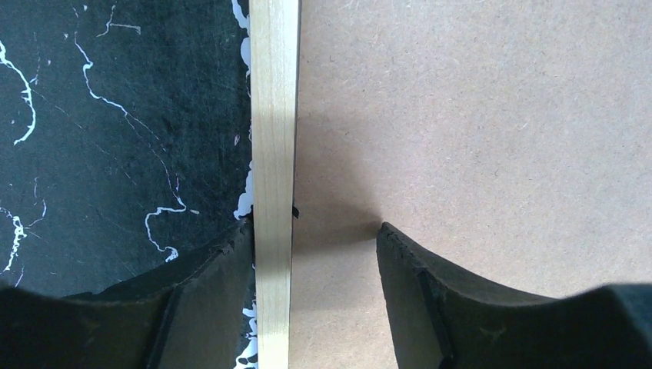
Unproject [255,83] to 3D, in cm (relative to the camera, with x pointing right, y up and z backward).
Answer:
(-2.1, 3.4, -10.9)

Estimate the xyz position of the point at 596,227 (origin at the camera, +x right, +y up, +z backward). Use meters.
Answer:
(0.151, -0.022, -0.179)

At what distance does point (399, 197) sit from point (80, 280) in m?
0.146

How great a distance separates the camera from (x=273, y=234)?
0.133m

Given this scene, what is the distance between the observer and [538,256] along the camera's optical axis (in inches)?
7.12

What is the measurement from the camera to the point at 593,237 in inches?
7.17

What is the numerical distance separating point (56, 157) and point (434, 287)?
0.138 metres

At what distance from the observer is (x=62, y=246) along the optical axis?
13.7 cm

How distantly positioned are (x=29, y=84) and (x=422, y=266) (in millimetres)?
141

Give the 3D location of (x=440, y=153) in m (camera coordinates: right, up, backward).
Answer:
(0.051, 0.015, -0.142)

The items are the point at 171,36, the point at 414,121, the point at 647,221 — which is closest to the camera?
the point at 171,36

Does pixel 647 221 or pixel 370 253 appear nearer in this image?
pixel 370 253

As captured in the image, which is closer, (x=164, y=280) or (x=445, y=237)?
(x=164, y=280)

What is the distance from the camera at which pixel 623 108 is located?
14.6 centimetres

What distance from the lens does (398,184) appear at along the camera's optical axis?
145mm

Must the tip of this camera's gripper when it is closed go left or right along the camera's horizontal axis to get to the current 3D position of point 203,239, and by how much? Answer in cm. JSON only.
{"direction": "left", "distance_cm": 5.0}

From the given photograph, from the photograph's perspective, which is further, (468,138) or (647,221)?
(647,221)

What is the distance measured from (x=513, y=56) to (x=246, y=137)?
110 mm

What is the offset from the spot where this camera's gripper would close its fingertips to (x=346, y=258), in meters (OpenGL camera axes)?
(0.015, -0.016, -0.009)

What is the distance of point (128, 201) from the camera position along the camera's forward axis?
13.5 cm

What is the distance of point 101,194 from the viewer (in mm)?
131

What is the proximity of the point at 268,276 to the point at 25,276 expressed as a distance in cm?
10.3

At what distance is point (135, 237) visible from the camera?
5.59 inches

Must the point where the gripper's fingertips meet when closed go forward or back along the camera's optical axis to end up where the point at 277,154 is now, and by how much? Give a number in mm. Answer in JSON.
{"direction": "back", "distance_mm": 31}

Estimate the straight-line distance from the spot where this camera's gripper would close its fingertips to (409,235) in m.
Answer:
0.046

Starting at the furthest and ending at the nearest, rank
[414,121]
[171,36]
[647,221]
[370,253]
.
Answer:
[647,221], [370,253], [414,121], [171,36]

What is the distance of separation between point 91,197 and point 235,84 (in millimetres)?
74
